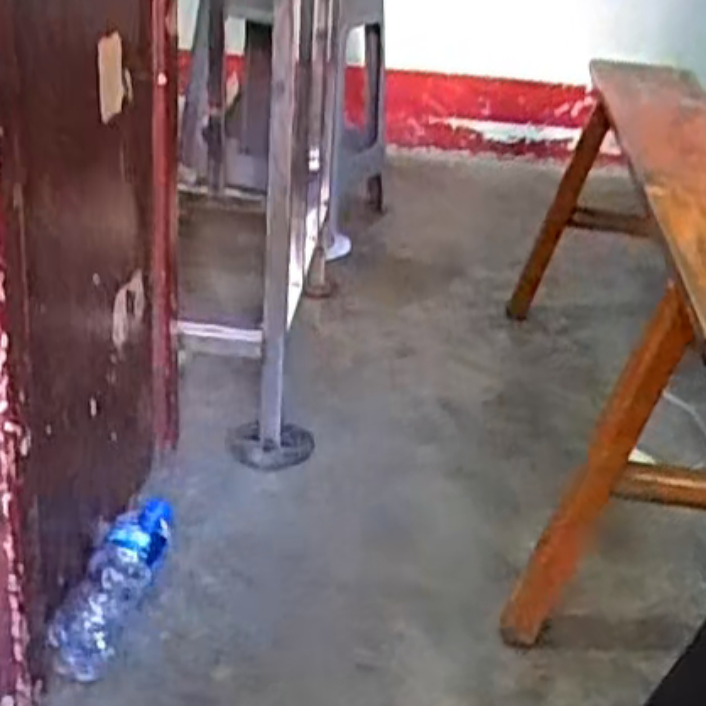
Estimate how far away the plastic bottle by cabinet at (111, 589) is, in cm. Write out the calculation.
Edge pixels: (162, 499), (60, 676)
True span ~ 19.9 cm
Apparent span = sqrt((162 - 60)**2 + (676 - 499)**2) = 204 px
Focal length ~ 1060 px
Depth = focal length * true span / apparent span = 1060 * 19.9 / 204 = 103.4 cm
